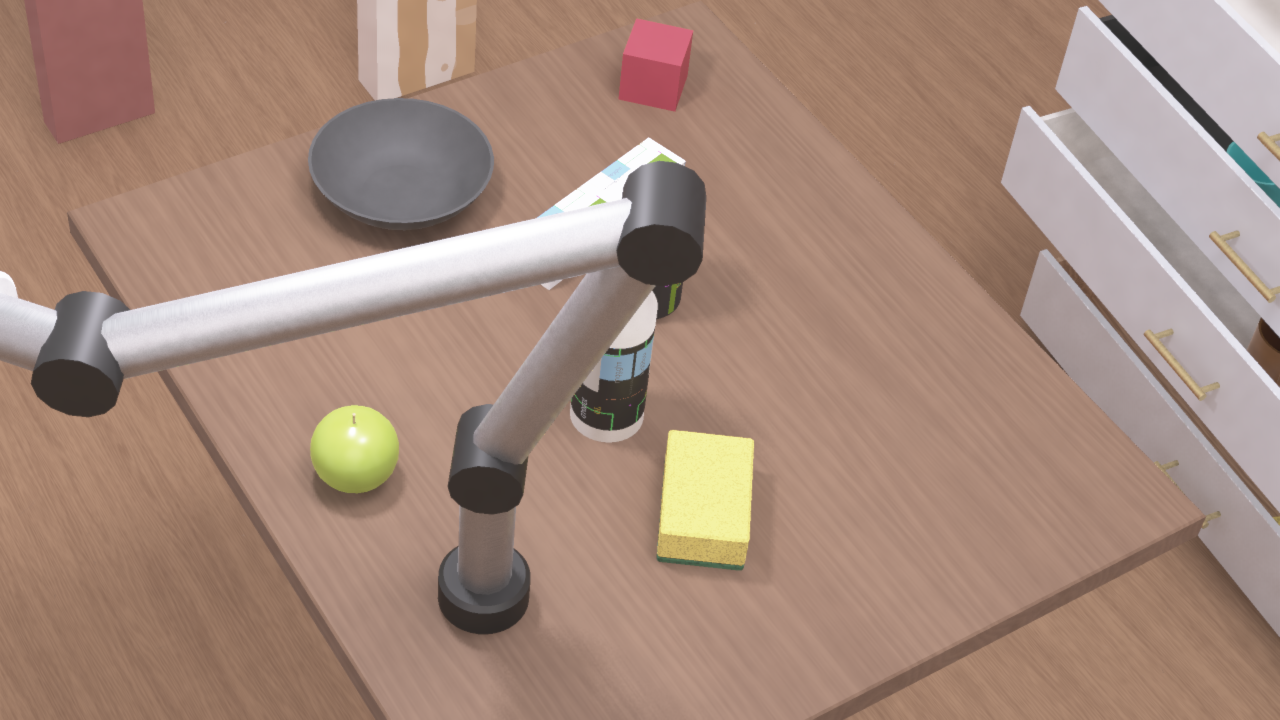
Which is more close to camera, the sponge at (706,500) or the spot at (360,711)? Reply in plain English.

I'd say the sponge at (706,500).

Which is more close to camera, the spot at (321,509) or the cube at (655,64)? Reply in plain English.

I'd say the spot at (321,509).

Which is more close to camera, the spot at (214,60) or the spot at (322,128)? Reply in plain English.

I'd say the spot at (322,128).

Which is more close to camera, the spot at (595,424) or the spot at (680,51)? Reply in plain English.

I'd say the spot at (595,424).

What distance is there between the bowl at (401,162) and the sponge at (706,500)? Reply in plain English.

I get 1.6 ft.

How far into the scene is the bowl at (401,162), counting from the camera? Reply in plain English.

Roughly 6.4 ft.

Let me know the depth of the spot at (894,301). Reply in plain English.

I'd say 6.2 ft.

